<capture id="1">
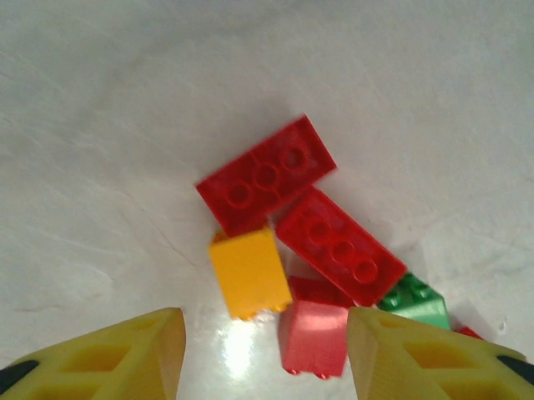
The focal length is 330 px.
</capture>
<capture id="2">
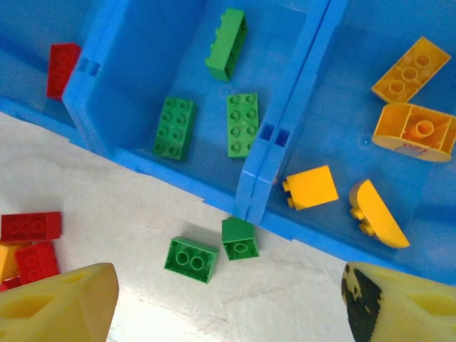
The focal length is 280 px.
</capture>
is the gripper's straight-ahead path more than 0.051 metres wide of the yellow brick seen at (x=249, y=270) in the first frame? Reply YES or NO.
NO.
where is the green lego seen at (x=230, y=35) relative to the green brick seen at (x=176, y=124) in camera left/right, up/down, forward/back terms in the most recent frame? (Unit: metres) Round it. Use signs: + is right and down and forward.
[0.06, -0.09, -0.02]
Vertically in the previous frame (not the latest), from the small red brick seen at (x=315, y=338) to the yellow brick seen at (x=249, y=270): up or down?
up
